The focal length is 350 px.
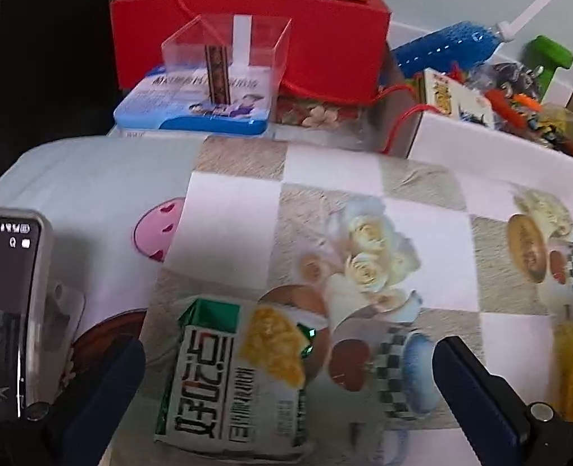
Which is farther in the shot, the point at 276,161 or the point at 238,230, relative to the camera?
the point at 276,161

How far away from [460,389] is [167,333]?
4.70 inches

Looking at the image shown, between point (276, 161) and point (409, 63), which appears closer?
point (276, 161)

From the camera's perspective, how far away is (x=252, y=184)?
20.4 centimetres

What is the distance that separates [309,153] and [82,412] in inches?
7.74

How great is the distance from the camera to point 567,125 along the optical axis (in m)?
0.406

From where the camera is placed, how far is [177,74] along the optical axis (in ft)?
0.860

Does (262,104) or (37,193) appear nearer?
(37,193)

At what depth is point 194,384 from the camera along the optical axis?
113 mm

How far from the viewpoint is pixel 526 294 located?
181 mm

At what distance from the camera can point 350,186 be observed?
0.209m

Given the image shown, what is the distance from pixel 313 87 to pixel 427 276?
25.3 centimetres

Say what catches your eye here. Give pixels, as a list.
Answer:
- clear plastic box (226,65)

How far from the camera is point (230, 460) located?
0.103m

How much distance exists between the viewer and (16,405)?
88 mm

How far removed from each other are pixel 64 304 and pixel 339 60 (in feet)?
1.075

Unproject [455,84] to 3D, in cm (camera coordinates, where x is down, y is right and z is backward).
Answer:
(-17.5, 19.9, -34.5)

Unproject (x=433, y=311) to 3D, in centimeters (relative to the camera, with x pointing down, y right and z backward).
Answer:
(4.2, 8.0, -17.2)
